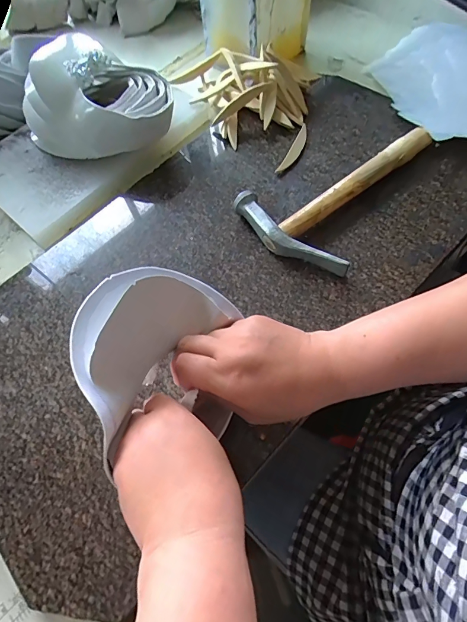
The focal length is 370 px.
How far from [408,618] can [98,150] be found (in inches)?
21.65

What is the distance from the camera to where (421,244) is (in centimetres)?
39.0

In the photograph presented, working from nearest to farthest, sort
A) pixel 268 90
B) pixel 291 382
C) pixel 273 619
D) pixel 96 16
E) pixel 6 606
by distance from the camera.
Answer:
pixel 291 382, pixel 6 606, pixel 268 90, pixel 96 16, pixel 273 619

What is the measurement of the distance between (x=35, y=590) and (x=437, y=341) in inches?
13.97

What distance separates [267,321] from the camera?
287mm

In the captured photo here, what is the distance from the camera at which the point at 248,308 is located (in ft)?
1.246

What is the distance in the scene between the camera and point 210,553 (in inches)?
7.27

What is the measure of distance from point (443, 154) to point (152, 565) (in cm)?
48.1

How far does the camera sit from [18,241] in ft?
1.543

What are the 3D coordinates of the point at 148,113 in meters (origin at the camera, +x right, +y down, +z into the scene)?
(-0.098, -0.228, 0.431)

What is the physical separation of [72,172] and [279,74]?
292 mm

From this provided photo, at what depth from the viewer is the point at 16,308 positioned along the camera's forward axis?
1.342ft

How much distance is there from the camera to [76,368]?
24.7 centimetres

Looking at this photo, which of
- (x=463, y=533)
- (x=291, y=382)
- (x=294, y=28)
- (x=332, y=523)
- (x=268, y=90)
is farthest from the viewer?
(x=294, y=28)

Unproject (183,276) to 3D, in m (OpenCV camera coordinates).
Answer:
(-0.041, -0.028, 0.308)

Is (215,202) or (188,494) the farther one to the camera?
(215,202)

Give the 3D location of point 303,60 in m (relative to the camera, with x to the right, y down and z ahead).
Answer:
(0.110, -0.392, 0.583)

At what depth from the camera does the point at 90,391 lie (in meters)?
0.243

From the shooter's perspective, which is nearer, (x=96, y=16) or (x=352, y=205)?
(x=352, y=205)

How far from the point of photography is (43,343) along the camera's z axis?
38.7cm

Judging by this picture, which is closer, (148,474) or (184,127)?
(148,474)

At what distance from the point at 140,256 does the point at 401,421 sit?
332 millimetres

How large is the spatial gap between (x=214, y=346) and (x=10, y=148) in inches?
17.93
